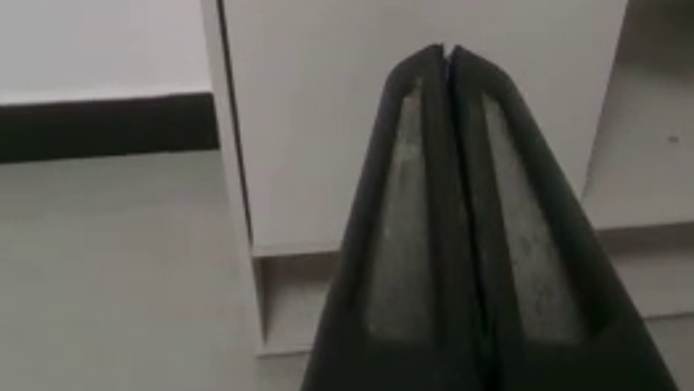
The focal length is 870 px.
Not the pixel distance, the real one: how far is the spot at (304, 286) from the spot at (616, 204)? 29.2 cm.
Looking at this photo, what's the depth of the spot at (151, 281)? 83.7 cm.
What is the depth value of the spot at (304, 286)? 81.3 cm.
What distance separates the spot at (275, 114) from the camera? 54.4 cm.
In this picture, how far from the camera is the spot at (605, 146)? 74.4 cm.
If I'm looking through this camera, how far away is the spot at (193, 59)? 86.7 cm.
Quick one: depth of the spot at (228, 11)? 48.1 cm.
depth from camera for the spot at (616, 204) 70.3 cm.
